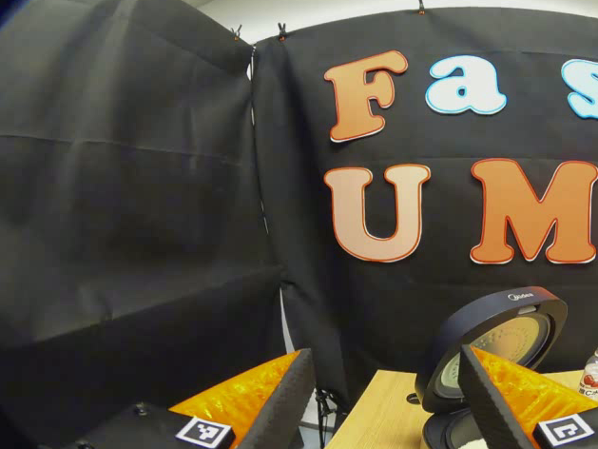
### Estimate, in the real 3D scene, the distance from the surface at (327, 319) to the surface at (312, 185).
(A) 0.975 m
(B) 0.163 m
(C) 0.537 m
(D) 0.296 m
C

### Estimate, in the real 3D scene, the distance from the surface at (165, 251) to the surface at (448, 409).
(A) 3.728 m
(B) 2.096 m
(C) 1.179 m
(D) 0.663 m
D

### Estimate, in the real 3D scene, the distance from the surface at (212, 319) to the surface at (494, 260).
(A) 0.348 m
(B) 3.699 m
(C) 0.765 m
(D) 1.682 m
C

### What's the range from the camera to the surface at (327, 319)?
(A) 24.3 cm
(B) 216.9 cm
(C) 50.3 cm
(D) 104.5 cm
D

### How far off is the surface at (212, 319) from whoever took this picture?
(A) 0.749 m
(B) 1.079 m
A

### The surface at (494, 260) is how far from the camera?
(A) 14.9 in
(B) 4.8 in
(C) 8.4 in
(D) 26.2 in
D

